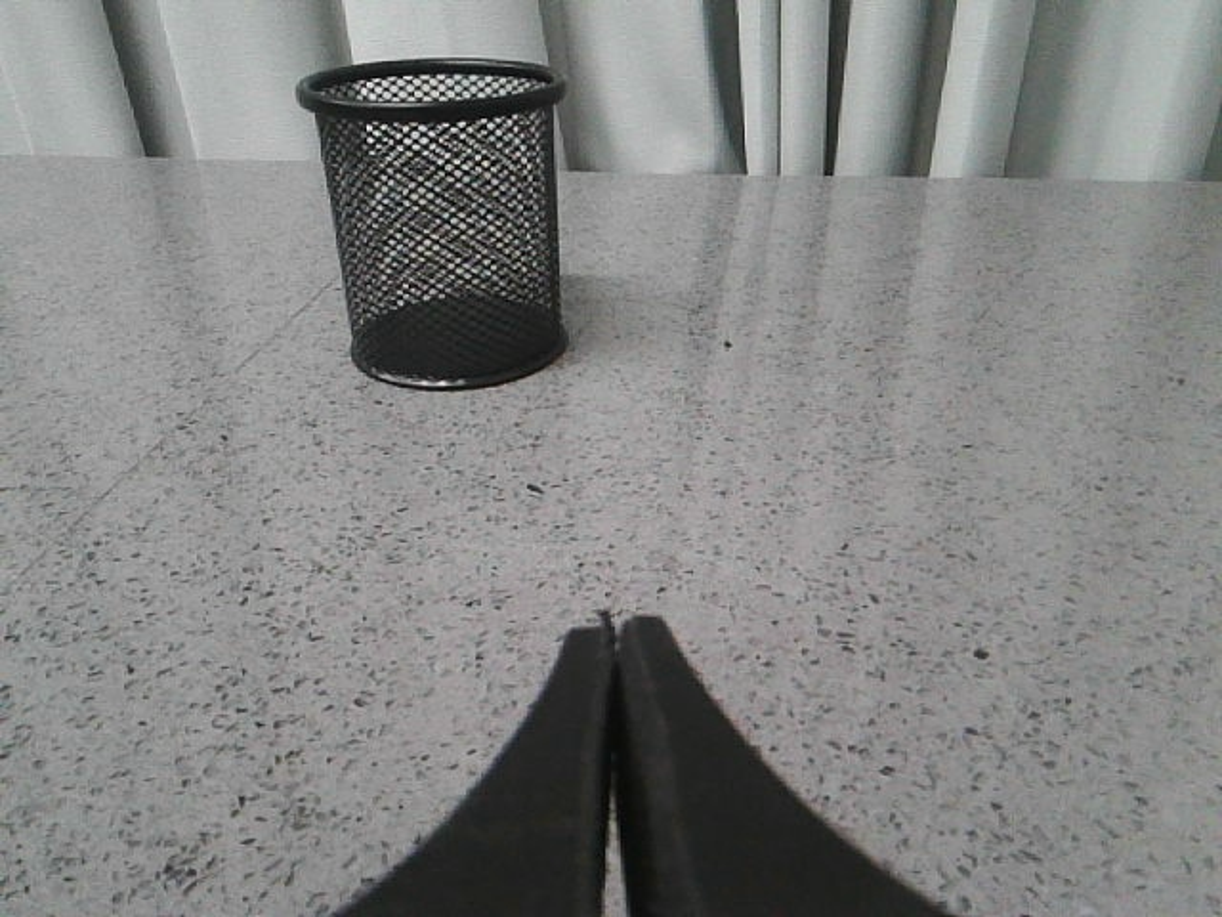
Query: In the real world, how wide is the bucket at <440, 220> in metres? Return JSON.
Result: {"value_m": 0.078}
